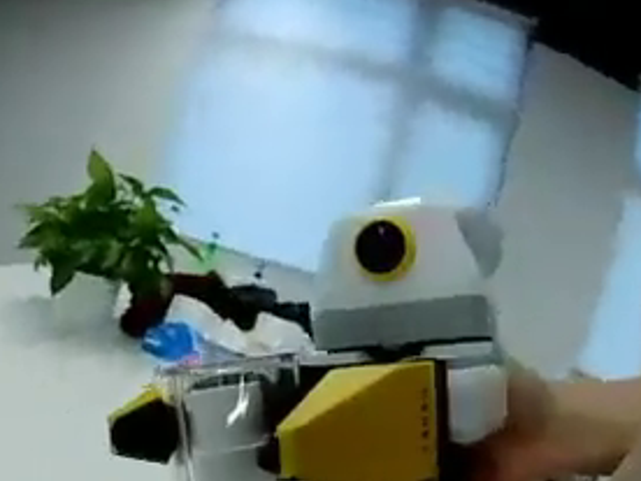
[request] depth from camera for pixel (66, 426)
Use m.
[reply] 0.54 m
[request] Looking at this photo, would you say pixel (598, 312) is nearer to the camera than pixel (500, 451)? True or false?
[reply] false
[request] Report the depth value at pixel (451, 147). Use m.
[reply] 2.37 m
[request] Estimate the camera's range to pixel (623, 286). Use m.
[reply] 2.25 m
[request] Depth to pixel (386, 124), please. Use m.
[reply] 2.38 m
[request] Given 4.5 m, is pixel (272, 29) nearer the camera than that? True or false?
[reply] true
